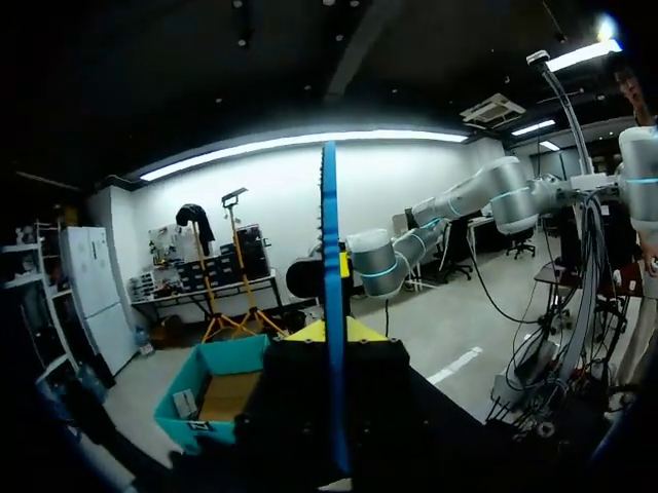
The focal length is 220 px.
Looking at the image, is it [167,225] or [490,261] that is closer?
[167,225]

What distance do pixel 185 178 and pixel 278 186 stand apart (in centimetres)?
159.6

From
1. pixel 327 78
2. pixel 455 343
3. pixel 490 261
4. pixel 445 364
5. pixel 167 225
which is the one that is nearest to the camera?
pixel 445 364

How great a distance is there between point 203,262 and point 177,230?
1.103 m

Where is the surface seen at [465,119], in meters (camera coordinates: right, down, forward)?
(2.723, -2.530, 3.367)

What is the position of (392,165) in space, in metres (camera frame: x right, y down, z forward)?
(1.007, -1.309, 3.510)

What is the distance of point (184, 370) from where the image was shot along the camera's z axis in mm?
450

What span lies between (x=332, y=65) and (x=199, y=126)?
2.116 meters

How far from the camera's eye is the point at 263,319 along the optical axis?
2.548 metres

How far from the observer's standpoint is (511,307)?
168.9cm

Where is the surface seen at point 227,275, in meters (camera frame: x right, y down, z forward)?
(-1.378, 0.447, 2.547)

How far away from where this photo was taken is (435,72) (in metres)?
2.571

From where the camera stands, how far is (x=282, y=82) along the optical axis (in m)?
2.494

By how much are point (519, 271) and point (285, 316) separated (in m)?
3.489

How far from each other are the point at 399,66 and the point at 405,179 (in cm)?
200.3

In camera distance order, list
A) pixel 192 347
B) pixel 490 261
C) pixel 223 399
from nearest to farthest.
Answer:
pixel 223 399 → pixel 192 347 → pixel 490 261

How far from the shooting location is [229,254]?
2.577 metres

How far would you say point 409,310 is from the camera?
245.0cm

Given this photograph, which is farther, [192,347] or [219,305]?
[219,305]

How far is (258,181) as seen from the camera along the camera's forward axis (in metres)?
3.021

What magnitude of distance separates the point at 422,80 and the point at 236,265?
4251 millimetres

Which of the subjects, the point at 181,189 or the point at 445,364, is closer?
the point at 445,364

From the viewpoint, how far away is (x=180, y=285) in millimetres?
2455
